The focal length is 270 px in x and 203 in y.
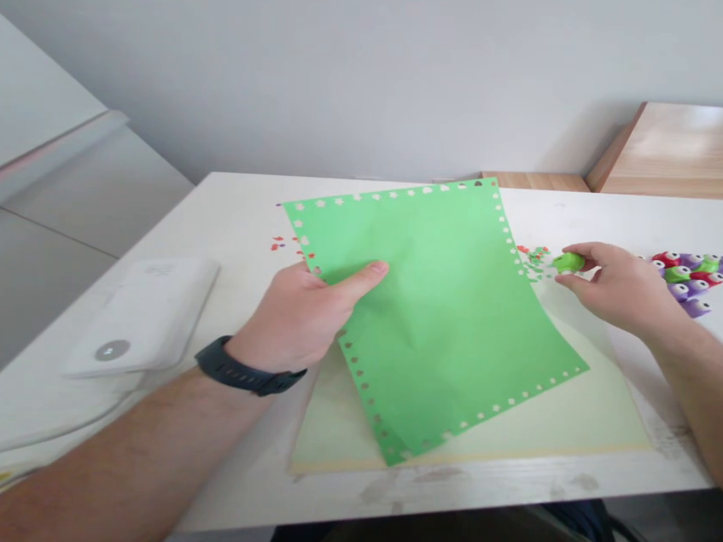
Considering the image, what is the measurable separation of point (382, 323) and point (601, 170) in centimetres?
100.2

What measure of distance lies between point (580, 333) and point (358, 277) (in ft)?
0.824

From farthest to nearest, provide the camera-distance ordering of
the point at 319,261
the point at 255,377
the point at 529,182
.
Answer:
1. the point at 529,182
2. the point at 319,261
3. the point at 255,377

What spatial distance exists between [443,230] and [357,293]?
0.116 metres

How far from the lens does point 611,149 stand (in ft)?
2.029

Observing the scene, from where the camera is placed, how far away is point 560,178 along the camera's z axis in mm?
800

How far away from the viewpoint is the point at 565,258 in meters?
0.247

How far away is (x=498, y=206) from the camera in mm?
261

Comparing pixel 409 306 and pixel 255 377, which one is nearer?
pixel 255 377

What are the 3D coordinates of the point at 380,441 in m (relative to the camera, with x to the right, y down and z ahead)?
(0.015, 0.183, 0.233)

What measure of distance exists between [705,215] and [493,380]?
533 mm

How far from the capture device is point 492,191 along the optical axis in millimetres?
257

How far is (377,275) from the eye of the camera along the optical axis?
9.81 inches

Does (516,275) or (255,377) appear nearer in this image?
(255,377)

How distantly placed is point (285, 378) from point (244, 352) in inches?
1.61

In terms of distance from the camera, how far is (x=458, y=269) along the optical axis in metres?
0.263

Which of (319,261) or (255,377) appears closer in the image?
(255,377)

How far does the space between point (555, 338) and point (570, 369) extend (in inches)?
1.64

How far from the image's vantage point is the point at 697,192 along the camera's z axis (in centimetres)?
57.0

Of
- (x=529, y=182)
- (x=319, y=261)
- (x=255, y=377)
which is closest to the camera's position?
(x=255, y=377)

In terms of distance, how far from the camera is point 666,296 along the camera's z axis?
14.9cm

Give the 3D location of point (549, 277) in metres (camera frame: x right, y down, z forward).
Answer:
(0.231, 0.013, 0.286)

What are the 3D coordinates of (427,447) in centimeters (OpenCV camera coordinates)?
(5.2, 19.2, 22.1)
